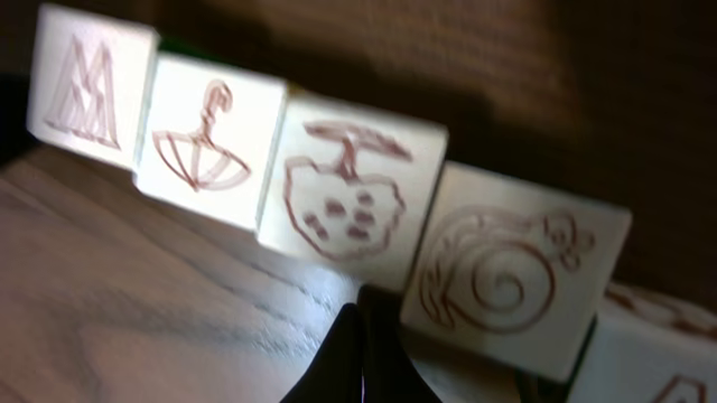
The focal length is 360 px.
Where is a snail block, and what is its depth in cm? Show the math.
Pixel: (521, 246)
Endpoints: (423, 243), (600, 298)
Size in the image = √((600 − 423)² + (298 − 243)²) = 185 px
Physical size ≈ 2.9 cm
Depth = focal length × physical size ÷ size in the image = 360 × 2.9 ÷ 185 = 5.6 cm
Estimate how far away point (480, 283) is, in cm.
6.1
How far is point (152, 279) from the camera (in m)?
0.115
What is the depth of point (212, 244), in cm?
10.9
